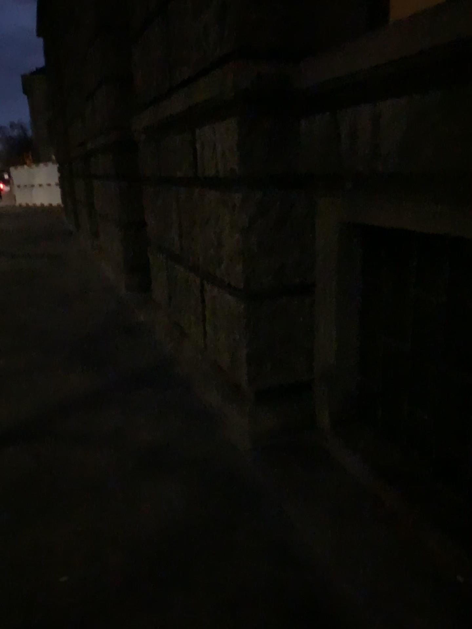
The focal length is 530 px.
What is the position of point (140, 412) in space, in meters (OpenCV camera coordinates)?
(-0.55, 0.61, 3.03)

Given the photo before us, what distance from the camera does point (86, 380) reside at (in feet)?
11.5

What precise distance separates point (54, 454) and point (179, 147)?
6.20ft

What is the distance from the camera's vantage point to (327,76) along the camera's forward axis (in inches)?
77.6

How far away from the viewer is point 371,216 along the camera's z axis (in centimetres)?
205

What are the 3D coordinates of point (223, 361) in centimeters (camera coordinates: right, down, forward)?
(-6, 30, 294)

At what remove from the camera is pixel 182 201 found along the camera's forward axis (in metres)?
3.28

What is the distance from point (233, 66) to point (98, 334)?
9.12 feet

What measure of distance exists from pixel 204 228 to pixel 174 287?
3.21 ft

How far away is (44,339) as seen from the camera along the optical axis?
4.41 m

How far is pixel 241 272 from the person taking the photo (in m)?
2.38

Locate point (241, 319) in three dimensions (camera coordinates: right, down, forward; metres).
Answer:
(0.03, 0.06, 2.45)

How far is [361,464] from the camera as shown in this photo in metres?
2.28

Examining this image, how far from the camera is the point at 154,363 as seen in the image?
3.76 metres

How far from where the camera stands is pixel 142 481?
236cm
